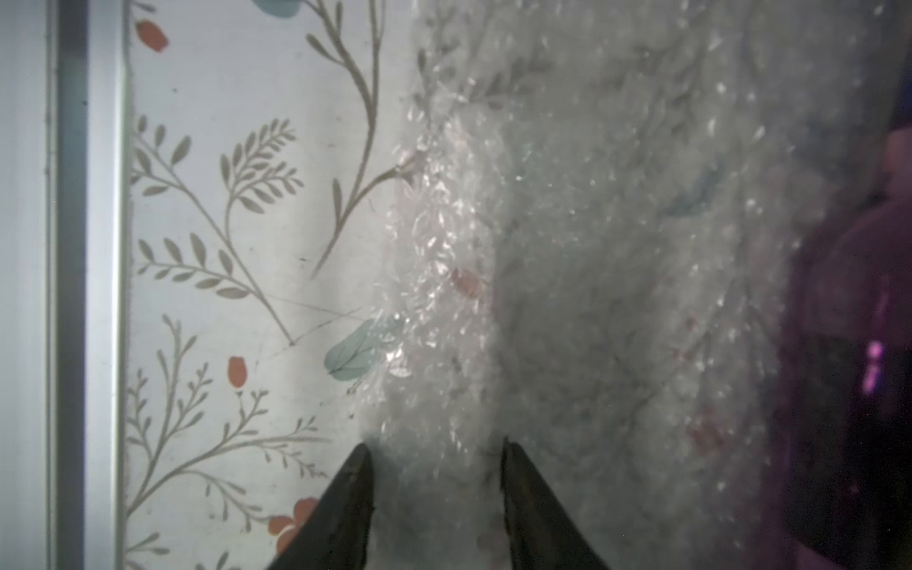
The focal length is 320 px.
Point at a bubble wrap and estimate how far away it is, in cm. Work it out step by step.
Location: (638, 145)
Opposite edges: (388, 246), (785, 308)
Size in the image = √((785 - 388)² + (308 - 246)²) = 402 px
True size ≈ 12.5 cm
Distance = focal length × true size / size in the image = 320 × 12.5 / 402 = 10.0 cm
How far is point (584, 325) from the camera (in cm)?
9.7
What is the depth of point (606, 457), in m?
0.100
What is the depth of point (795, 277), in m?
0.100
